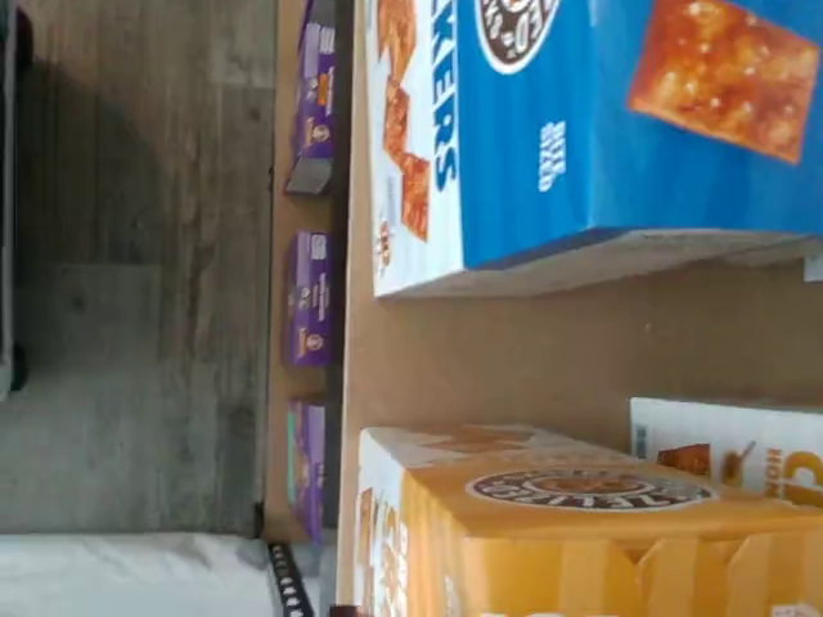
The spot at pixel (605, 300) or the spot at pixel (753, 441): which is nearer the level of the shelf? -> the spot at pixel (605, 300)
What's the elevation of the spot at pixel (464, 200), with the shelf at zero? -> 13.8 cm
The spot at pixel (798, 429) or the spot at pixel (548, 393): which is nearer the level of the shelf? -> the spot at pixel (548, 393)
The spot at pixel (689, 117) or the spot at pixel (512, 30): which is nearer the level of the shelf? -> the spot at pixel (512, 30)
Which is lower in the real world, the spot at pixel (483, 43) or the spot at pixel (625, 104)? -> the spot at pixel (483, 43)
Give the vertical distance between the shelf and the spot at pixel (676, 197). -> 21.5 cm
